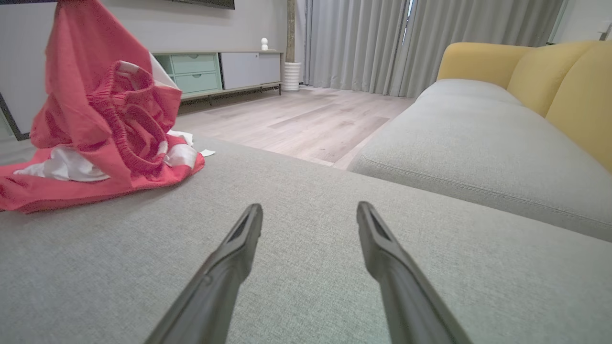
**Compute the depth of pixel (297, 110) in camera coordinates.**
2.340 meters

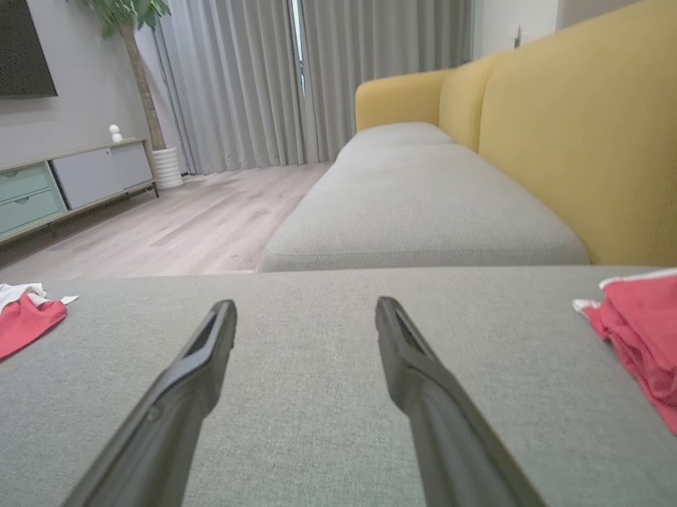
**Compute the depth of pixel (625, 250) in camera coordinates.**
0.546 meters

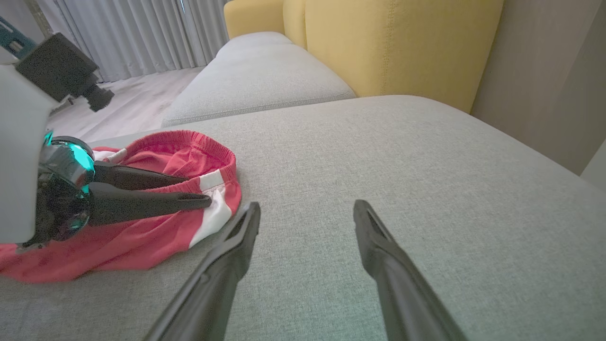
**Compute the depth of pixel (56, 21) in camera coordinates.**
2.491 meters

